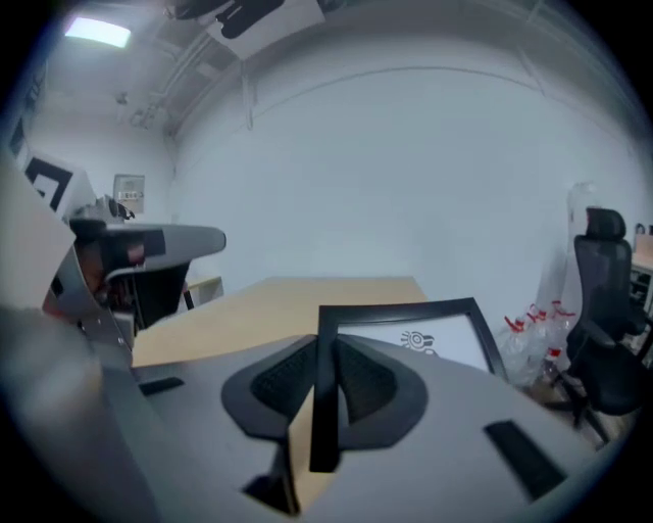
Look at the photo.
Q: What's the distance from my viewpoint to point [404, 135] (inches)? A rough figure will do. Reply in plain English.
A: Point [404, 135] is at a depth of 26 inches.
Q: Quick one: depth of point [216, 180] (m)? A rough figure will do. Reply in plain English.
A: In this image, the depth of point [216, 180] is roughly 1.12 metres.
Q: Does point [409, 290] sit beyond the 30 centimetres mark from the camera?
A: yes
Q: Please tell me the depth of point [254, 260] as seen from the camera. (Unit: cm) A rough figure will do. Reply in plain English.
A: The range from the camera to point [254, 260] is 112 centimetres.
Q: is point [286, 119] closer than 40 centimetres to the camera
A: no
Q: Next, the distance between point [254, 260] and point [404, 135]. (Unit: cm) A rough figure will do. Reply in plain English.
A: Straight-line distance, point [254, 260] to point [404, 135]: 129 centimetres.
